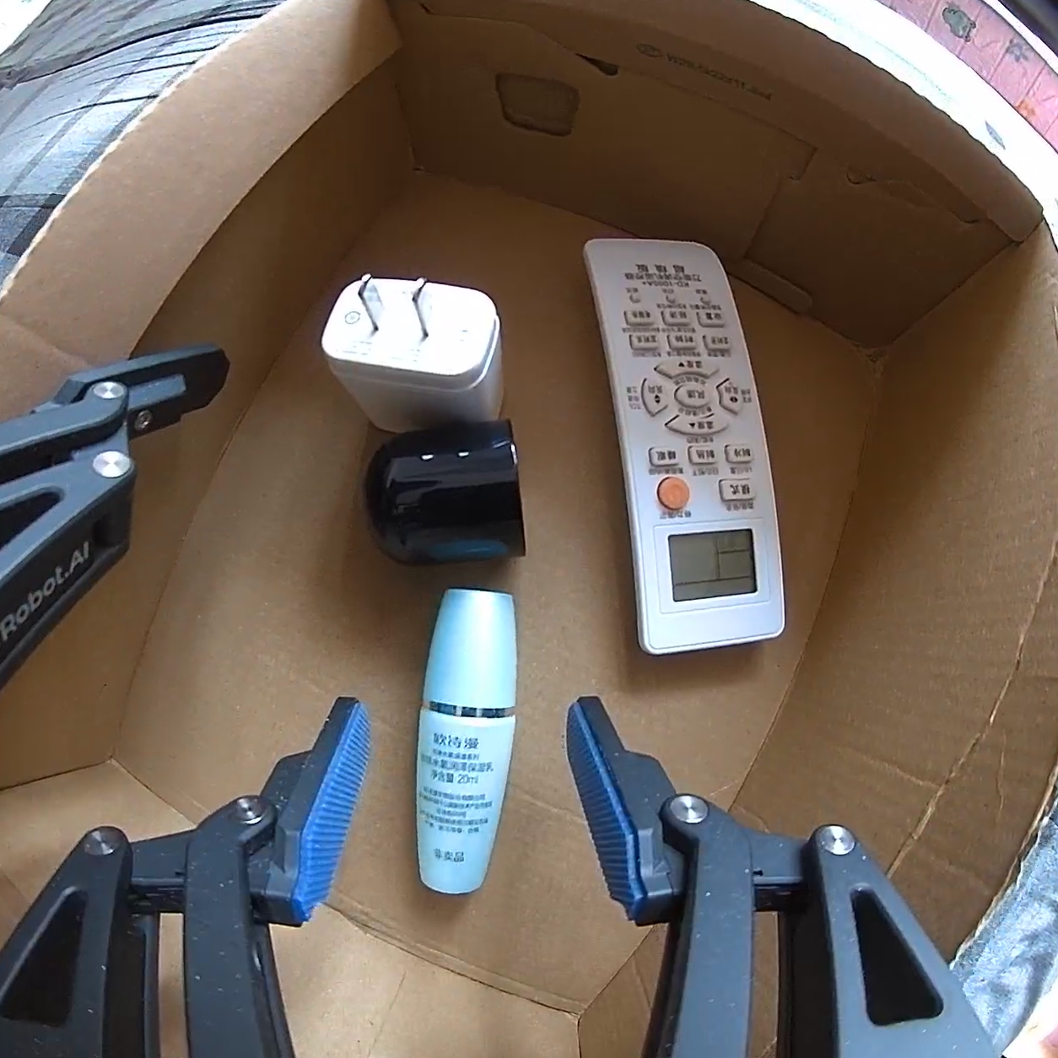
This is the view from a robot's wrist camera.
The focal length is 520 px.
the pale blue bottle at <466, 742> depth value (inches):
5
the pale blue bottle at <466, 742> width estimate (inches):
1
